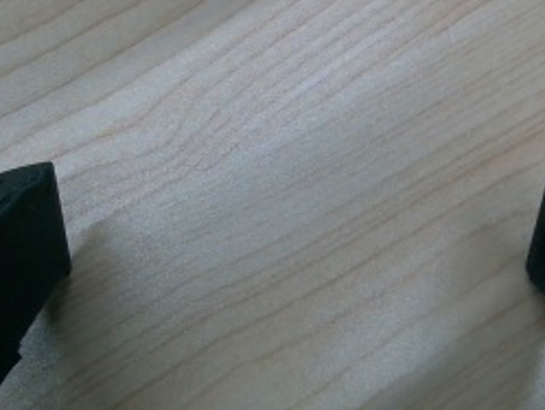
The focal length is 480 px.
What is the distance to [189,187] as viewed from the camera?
10.2 cm

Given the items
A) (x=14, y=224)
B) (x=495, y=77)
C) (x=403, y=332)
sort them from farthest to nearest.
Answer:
(x=495, y=77) > (x=403, y=332) > (x=14, y=224)

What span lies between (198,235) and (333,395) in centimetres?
4.0

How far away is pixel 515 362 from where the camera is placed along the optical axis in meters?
0.090

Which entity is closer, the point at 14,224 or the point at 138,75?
the point at 14,224

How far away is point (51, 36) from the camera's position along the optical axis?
4.53 inches

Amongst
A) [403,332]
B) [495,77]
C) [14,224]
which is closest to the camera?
[14,224]

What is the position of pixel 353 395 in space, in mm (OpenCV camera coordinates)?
(15, 35, 87)

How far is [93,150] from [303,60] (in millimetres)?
53

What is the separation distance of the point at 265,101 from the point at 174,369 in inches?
2.39

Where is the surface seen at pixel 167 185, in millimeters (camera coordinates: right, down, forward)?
(-23, -4, 102)

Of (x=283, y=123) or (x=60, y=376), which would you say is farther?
(x=283, y=123)

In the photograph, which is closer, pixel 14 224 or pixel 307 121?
pixel 14 224

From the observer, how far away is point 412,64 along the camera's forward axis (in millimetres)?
114

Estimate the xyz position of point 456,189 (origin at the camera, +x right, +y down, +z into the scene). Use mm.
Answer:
(40, -3, 103)

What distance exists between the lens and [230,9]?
11.9 cm

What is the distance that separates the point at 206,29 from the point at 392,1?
0.048 m

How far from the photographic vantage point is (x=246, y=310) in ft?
0.304

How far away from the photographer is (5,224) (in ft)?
0.220

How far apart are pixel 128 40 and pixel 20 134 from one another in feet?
0.111

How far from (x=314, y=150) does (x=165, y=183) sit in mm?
33

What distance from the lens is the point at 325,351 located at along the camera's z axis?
0.296ft

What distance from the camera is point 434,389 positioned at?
0.088 m
